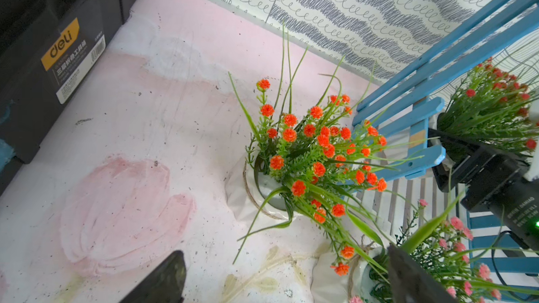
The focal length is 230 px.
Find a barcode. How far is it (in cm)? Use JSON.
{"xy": [99, 47], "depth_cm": 25.6}
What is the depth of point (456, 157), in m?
0.265
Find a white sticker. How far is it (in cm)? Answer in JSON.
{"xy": [68, 88], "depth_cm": 22.3}
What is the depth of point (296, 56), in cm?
43.3
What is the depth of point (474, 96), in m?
0.274
